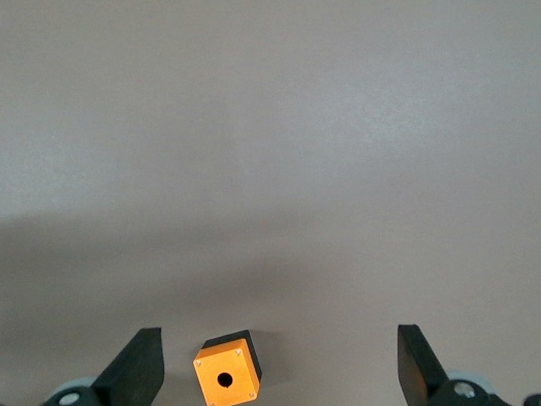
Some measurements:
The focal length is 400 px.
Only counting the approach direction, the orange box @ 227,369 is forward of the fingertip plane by 14.3 inches.
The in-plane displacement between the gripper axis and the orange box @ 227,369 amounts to 3.8 inches left and 9.2 inches down.
